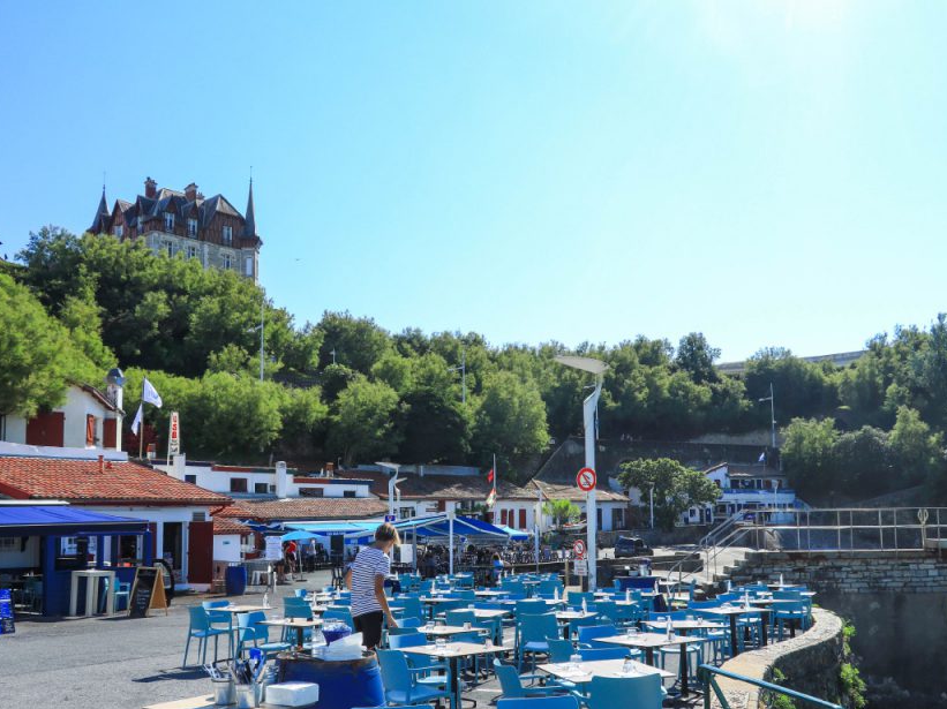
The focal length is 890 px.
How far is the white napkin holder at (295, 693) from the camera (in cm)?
482.4
